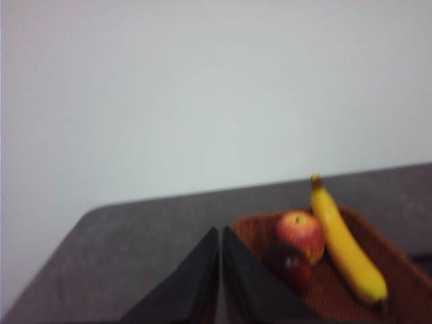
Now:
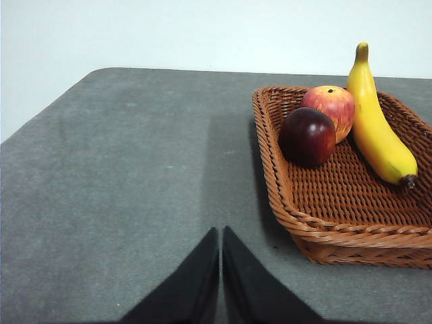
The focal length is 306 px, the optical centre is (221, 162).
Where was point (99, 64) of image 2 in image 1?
[91, 204]
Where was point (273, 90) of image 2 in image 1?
[250, 219]
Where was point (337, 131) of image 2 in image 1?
[311, 256]
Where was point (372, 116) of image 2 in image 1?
[339, 236]
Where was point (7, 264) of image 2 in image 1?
out of view
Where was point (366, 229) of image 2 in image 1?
out of view
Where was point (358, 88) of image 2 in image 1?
[321, 213]
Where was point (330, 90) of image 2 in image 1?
[297, 219]
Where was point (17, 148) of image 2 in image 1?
[19, 321]
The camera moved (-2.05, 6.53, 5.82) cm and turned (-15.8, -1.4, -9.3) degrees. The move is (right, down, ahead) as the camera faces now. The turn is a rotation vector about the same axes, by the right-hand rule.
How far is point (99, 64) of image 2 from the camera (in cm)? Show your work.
Match in image 1: (91, 204)
Lens distortion: small
With the camera's turn undone = (91, 204) rotated by (15.8, 1.4, 9.3) degrees = (100, 98)
Shift in y = 98 - 64 = 34 px
Pixels from centre = 98 - 162 = -64 px
Depth = (focal length * move down - pixels from centre * move ahead) / shift = (306 * 6.53 - (-64) * 5.82) / 34 = (1998.18 - (-372.48)) / 34 = 2370.66 / 34 = 69.7 cm
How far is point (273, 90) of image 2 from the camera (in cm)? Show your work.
Match in image 1: (250, 219)
Lens distortion: small
With the camera's turn undone = (250, 219) rotated by (15.8, 1.4, 9.3) degrees = (254, 139)
Shift in y = 139 - 90 = 49 px
Pixels from centre = 139 - 162 = -23 px
Depth = (focal length * move down - pixels from centre * move ahead) / shift = (306 * 6.53 - (-23) * 5.82) / 49 = (1998.18 - (-133.86)) / 49 = 2132.04 / 49 = 43.5 cm
